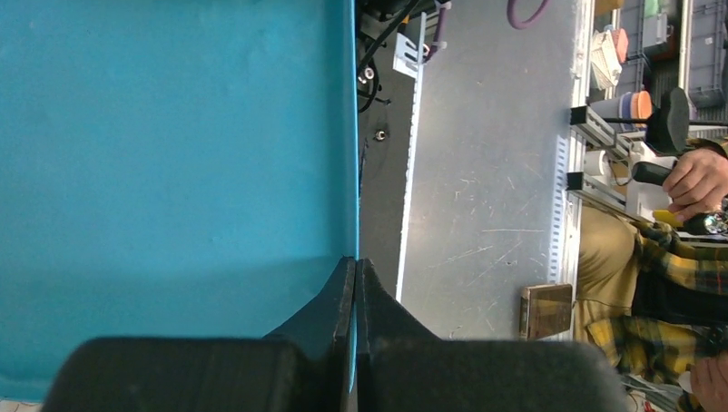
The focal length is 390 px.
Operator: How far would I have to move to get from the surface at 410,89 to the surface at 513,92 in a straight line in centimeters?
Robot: About 21.2 cm
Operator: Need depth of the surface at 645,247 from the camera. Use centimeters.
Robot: About 90.5 cm
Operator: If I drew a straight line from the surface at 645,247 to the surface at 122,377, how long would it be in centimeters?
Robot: About 110.9 cm
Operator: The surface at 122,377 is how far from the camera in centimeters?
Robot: About 3.1 cm
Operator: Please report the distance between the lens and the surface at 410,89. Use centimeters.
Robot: About 38.3 cm
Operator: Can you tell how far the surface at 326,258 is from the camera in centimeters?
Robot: About 15.3 cm
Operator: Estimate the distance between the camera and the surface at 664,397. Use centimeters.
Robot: About 88.4 cm
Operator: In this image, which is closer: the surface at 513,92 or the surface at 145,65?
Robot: The surface at 145,65
